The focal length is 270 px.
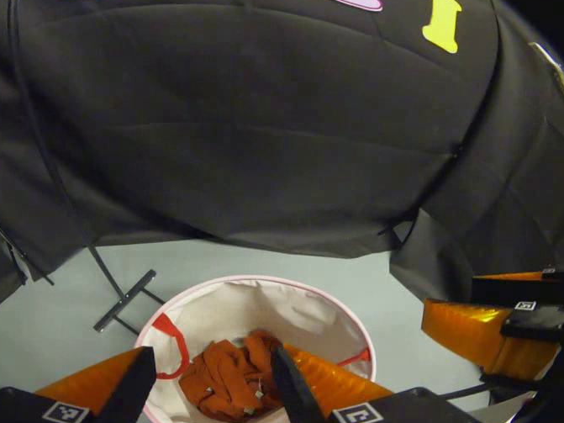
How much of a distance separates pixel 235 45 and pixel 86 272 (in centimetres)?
102.9

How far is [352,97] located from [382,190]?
410 millimetres

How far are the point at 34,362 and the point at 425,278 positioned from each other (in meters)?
1.624

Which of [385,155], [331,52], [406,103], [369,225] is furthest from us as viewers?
[369,225]

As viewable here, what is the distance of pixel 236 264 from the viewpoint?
1012 mm

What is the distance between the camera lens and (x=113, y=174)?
643mm

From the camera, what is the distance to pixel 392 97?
0.622 meters

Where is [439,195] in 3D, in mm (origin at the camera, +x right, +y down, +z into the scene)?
(643, -83, 953)

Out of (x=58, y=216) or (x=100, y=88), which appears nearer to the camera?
(x=100, y=88)

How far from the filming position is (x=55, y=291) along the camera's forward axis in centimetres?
73.3

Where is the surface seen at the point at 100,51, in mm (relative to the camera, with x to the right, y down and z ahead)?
(-353, -412, 383)

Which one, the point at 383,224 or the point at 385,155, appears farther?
the point at 383,224

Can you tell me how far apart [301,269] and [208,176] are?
58.9 centimetres

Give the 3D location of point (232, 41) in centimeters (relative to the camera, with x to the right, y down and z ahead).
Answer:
(-7.4, -40.5, 45.2)

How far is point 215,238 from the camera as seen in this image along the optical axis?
1070 mm

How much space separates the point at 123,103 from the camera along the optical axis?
497mm

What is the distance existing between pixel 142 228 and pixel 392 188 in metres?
0.903

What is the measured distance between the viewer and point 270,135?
0.653m

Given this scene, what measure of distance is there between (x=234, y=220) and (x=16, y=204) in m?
0.769

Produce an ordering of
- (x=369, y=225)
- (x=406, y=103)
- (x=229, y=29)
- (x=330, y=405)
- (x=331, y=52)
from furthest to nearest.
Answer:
(x=369, y=225), (x=406, y=103), (x=331, y=52), (x=229, y=29), (x=330, y=405)

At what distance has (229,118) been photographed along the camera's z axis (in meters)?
0.594

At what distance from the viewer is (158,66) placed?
0.456m
